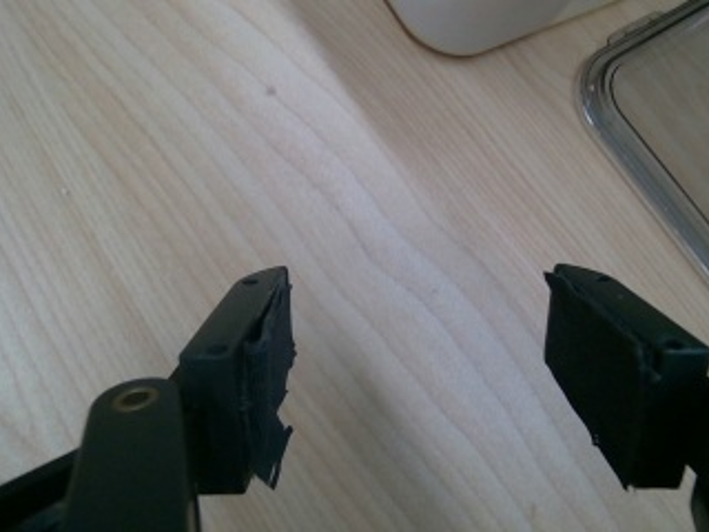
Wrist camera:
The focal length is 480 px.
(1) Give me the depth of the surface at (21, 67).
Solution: Looks like 6.3 in.
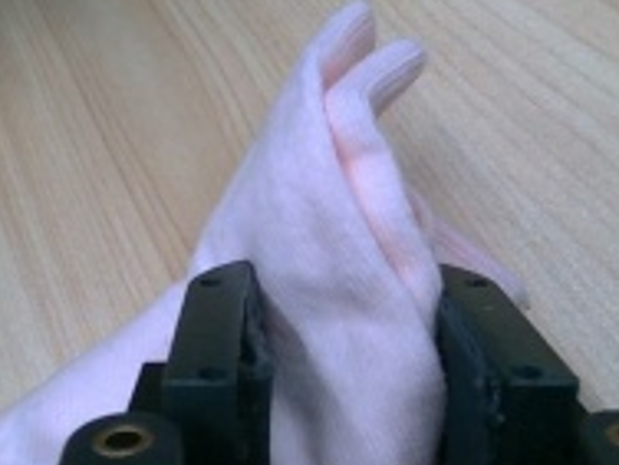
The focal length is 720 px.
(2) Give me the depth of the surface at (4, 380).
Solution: Looks like 5.2 in.
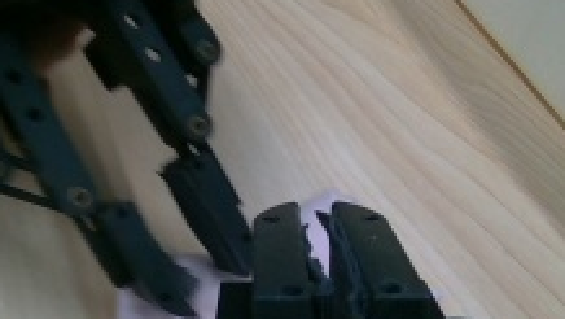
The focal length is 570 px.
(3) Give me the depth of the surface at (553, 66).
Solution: Looks like 10.2 in.
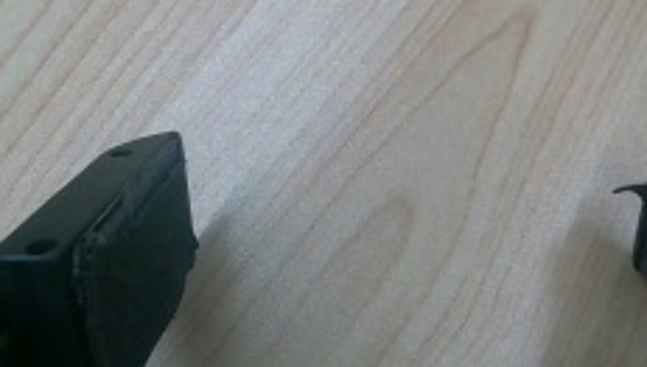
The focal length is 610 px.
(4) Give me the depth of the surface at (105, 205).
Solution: Looks like 2.8 in.
